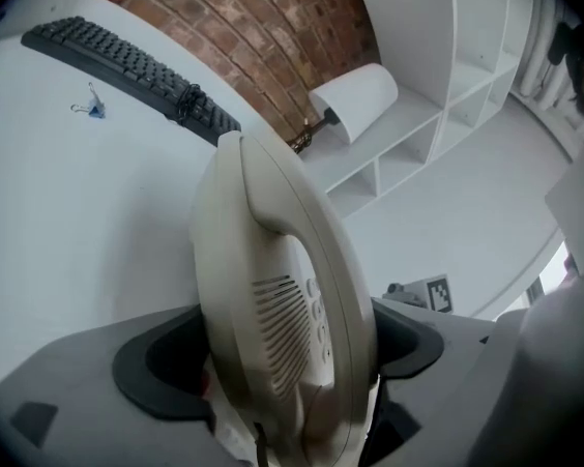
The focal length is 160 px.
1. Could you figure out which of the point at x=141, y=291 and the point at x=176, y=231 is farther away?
the point at x=176, y=231
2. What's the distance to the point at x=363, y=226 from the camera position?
888 millimeters
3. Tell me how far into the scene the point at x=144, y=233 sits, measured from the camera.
89 millimeters
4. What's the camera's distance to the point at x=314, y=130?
344 millimeters
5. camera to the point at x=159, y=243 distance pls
97 millimeters
